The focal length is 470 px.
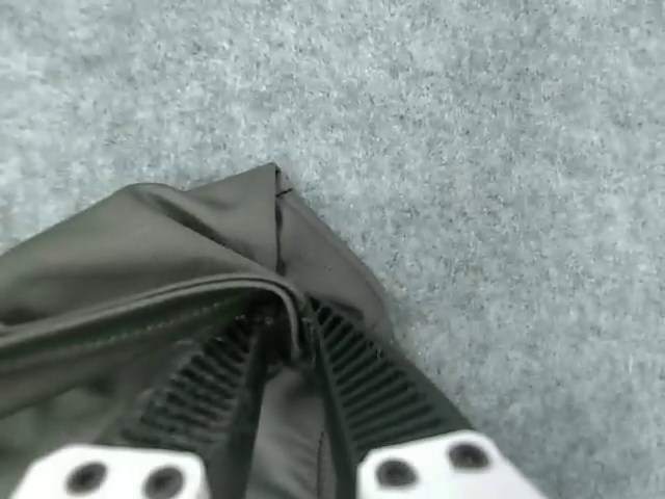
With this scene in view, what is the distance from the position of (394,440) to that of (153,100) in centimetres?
13.0

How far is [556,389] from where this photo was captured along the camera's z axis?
171mm

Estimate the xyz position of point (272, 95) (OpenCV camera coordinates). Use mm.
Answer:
(-19, -51, 165)

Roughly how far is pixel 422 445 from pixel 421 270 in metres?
0.09

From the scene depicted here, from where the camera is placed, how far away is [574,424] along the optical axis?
170mm

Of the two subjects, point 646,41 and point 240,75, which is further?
point 646,41

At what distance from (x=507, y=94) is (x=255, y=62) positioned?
0.10 metres

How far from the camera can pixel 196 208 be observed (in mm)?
142

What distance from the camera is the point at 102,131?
0.500ft

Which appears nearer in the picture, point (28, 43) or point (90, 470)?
point (90, 470)

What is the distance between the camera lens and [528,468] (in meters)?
0.17

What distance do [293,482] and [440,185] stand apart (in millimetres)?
110

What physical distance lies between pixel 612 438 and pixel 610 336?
0.120 ft

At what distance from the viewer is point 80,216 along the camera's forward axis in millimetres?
140

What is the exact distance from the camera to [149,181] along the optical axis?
0.15 metres

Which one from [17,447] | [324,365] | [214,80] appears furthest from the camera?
[214,80]

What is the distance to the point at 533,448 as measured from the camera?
167 mm

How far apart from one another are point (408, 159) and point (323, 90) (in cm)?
3.9

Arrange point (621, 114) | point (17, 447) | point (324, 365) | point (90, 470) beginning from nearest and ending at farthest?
point (90, 470)
point (324, 365)
point (17, 447)
point (621, 114)

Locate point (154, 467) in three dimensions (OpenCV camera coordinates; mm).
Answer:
(-26, 34, 73)

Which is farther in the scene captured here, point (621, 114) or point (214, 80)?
point (621, 114)

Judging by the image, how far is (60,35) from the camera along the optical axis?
153 mm

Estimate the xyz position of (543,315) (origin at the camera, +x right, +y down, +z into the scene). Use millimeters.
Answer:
(80, 27, 174)
